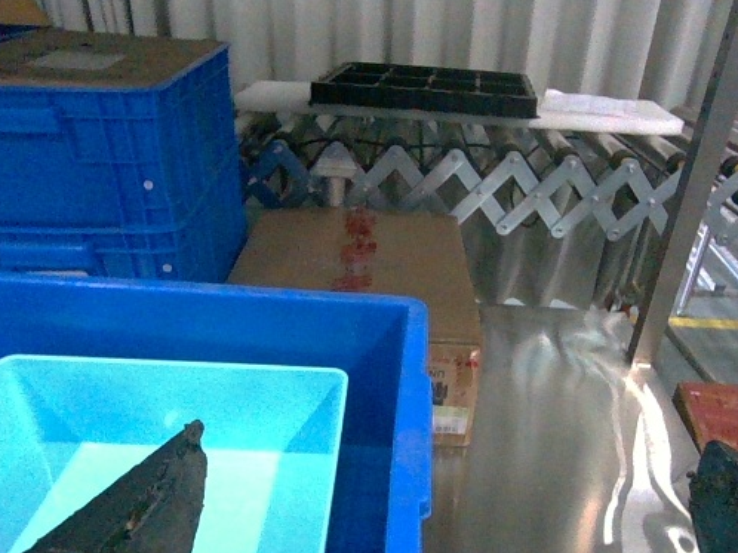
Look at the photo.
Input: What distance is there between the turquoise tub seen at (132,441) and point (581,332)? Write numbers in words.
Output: Eighty-three centimetres.
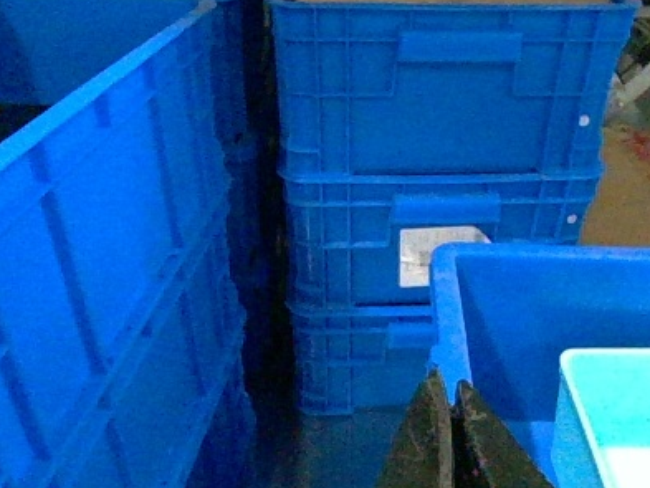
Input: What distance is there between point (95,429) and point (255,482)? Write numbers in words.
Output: Thirty-seven centimetres.
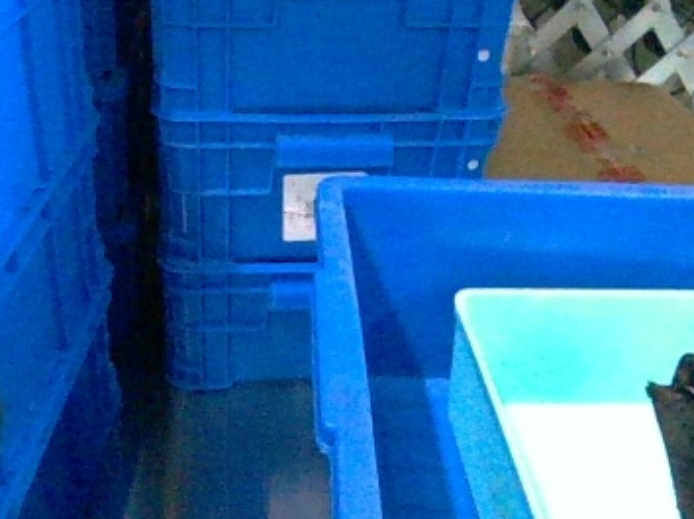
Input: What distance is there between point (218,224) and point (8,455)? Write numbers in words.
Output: Twenty-eight centimetres.
